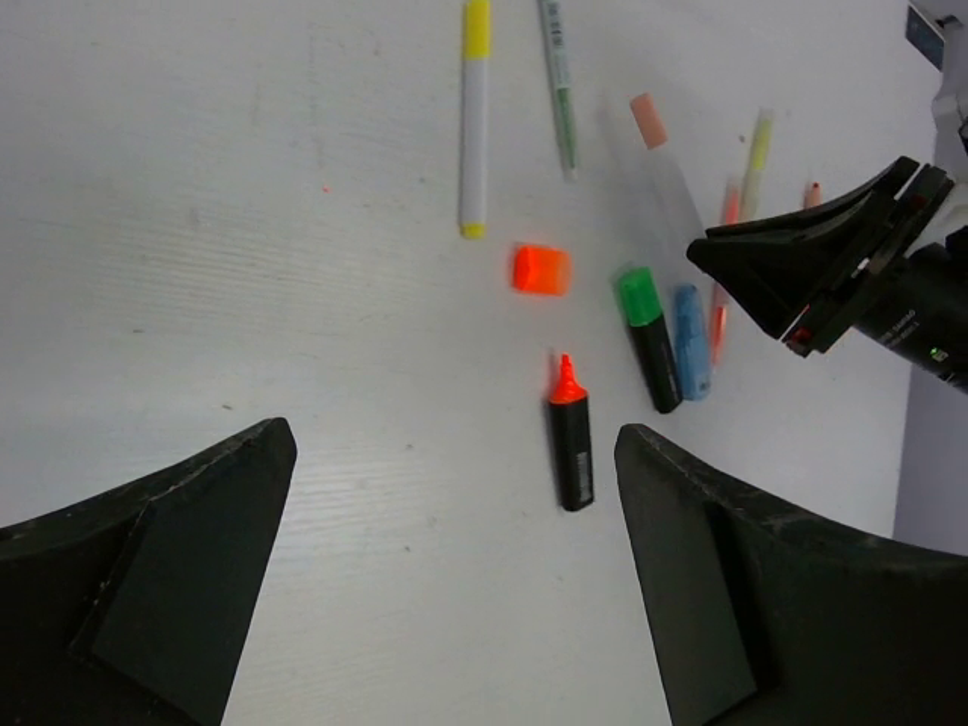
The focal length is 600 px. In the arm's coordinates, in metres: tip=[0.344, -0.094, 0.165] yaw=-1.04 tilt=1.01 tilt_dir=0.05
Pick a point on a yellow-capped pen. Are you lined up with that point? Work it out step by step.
Yellow-capped pen: pixel (469, 227)
Where the gripper would land, going straight down: (270, 395)
Offset right in the picture ≈ 0.104 m
Offset up in the picture ≈ 0.086 m
Picture right, in the arm's axes = (cos(yaw), sin(yaw)) = (cos(-1.04), sin(-1.04)) = (0.506, -0.862)
Picture up, in the arm's axes = (-sin(yaw), cos(yaw)) = (0.862, 0.506)
Move = offset right * picture right + offset up * picture up = 0.104 * (0.506, -0.862) + 0.086 * (0.862, 0.506) = (0.127, -0.046) m
Target = tip + move = (0.344, -0.094) + (0.127, -0.046) = (0.471, -0.140) m
Length of the move = sqrt(0.127^2 + (-0.046)^2) = 0.135 m
Lined up (within 0.02 m)? 0.135 >= 0.02, so no
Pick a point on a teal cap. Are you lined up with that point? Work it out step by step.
Teal cap: pixel (637, 288)
Where the gripper would land, going straight down: (270, 395)
Offset right in the picture ≈ 0.229 m
Offset up in the picture ≈ 0.060 m
Picture right, in the arm's axes = (cos(yaw), sin(yaw)) = (cos(-1.04), sin(-1.04)) = (0.506, -0.862)
Picture up, in the arm's axes = (-sin(yaw), cos(yaw)) = (0.862, 0.506)
Move = offset right * picture right + offset up * picture up = 0.229 * (0.506, -0.862) + 0.060 * (0.862, 0.506) = (0.168, -0.167) m
Target = tip + move = (0.344, -0.094) + (0.168, -0.167) = (0.512, -0.261) m
Length of the move = sqrt(0.168^2 + (-0.167)^2) = 0.237 m
Lined up (within 0.02 m)? 0.237 >= 0.02, so no
